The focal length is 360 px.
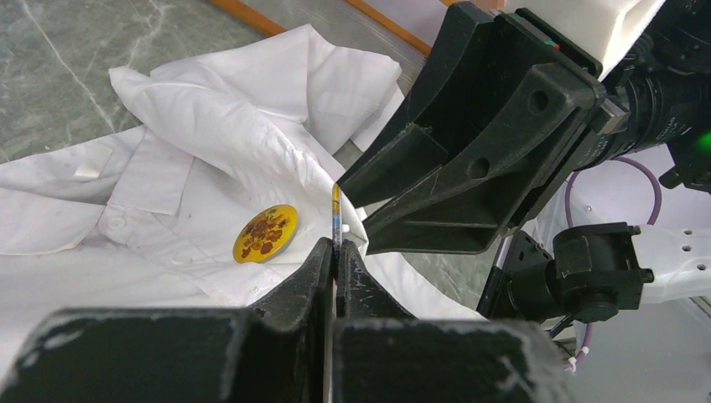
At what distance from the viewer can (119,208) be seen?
10.81 inches

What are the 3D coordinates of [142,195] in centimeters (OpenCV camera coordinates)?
(-17.1, -0.7, 28.9)

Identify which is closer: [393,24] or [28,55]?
[28,55]

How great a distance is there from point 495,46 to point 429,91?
33mm

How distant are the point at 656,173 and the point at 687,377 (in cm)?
31.6

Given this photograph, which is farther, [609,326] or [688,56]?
[609,326]

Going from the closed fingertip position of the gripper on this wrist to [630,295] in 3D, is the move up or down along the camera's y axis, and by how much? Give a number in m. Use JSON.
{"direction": "down", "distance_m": 0.067}

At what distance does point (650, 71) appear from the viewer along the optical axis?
17.6cm

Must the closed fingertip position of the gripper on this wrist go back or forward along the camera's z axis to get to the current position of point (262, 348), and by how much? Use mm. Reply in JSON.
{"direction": "back", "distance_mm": 109}

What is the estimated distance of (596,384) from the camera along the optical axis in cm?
45.5

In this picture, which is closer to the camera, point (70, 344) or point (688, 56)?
point (70, 344)

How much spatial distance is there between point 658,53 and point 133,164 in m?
0.354

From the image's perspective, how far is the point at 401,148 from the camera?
0.590 ft

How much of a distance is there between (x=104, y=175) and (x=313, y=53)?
271 millimetres

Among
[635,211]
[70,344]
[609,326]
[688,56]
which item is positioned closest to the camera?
[70,344]

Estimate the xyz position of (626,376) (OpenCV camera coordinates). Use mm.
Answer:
(372, 236, 488)

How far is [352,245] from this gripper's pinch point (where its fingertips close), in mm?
18

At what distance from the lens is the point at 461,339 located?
3.3cm

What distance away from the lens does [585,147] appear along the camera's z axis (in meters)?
0.147

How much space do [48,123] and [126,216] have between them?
122mm

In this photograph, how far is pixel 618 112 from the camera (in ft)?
0.423

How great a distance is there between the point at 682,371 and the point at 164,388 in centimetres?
77.4

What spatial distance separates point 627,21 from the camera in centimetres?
12.7

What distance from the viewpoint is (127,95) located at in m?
0.303

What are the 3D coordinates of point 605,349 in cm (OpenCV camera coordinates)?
(34.6, 20.0, 49.2)

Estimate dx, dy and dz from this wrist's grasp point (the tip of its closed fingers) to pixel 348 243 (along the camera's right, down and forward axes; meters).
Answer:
(0.004, -0.003, -0.014)

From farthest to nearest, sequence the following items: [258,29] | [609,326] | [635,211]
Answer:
[635,211] > [609,326] > [258,29]
